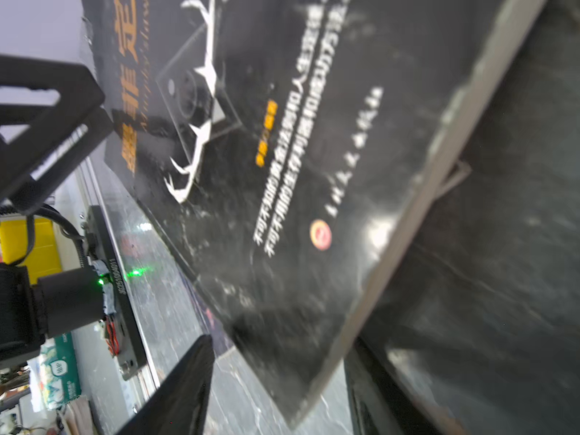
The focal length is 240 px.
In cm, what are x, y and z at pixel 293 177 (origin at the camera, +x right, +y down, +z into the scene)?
(0.1, -1.0, 6.5)

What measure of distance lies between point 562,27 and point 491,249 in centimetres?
5.1

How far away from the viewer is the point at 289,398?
0.257 ft

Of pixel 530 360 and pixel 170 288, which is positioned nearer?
pixel 530 360

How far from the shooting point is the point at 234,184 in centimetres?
8.3

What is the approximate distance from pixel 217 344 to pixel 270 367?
96 mm

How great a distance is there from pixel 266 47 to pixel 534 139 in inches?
2.79

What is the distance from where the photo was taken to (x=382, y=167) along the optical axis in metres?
0.049

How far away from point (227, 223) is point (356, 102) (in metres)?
0.058

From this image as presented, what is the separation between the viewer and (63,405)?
491 millimetres

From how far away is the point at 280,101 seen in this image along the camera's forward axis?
0.064 metres

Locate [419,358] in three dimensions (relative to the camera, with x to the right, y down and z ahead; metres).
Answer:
(0.043, 0.044, 0.086)

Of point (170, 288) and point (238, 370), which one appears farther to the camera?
point (170, 288)

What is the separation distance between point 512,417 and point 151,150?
169 millimetres

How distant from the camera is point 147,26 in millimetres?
106

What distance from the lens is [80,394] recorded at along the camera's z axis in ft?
1.664

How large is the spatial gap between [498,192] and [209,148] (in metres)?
0.090

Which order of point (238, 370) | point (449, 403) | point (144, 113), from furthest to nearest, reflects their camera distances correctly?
1. point (238, 370)
2. point (144, 113)
3. point (449, 403)

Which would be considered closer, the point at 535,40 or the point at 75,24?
the point at 535,40

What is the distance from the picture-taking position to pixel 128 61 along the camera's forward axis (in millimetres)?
127

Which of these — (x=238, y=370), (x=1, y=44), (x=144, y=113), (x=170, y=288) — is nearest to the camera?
(x=144, y=113)

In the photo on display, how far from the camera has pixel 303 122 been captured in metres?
0.061

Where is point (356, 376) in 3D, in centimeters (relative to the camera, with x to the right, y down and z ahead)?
(2.2, 4.9, 8.4)
